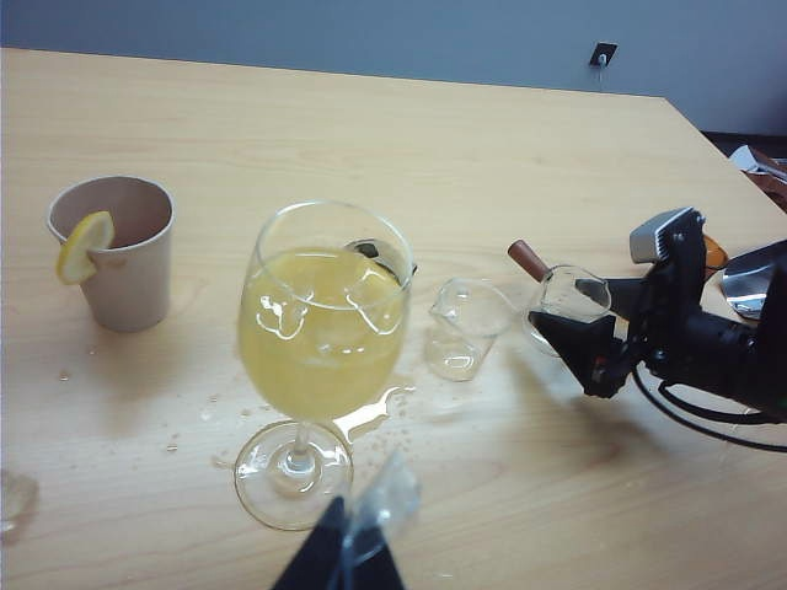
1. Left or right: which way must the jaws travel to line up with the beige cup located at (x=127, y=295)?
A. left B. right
A
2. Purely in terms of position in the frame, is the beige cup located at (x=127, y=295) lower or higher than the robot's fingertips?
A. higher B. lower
A
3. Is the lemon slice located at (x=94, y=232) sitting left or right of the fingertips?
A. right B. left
B
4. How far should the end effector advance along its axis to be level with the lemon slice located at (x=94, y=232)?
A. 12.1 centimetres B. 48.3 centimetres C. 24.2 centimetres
C
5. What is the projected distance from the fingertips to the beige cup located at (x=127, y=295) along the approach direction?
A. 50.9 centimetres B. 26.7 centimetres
B
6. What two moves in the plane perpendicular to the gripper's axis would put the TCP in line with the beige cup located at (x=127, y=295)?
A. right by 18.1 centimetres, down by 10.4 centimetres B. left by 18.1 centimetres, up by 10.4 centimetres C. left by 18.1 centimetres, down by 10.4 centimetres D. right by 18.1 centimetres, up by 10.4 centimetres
C
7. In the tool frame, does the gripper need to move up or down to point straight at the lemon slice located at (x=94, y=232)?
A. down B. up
A
